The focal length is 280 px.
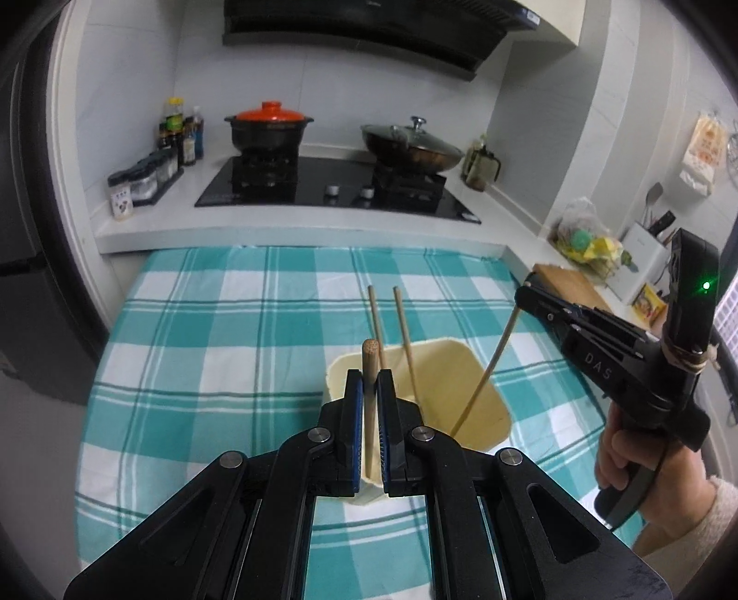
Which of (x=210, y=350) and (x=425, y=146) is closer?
(x=210, y=350)

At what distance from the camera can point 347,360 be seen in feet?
0.84

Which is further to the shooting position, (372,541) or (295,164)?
(295,164)

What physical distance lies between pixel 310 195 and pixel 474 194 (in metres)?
0.65

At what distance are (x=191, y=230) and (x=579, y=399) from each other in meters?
0.83

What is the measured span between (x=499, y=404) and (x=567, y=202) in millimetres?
825

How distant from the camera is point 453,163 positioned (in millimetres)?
719

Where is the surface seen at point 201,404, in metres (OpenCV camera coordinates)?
(-0.208, 0.123, 0.300)

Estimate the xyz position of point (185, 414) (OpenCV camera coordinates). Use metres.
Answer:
(-0.224, 0.135, 0.282)

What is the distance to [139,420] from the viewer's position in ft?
0.83

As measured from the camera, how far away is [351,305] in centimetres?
48.1

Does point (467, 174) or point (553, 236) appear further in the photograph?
point (467, 174)

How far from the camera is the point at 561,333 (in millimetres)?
141

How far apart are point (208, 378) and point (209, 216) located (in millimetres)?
357

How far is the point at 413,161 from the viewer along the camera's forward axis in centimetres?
67.9

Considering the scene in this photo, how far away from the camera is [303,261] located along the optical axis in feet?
1.77

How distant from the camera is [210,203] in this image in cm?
54.2
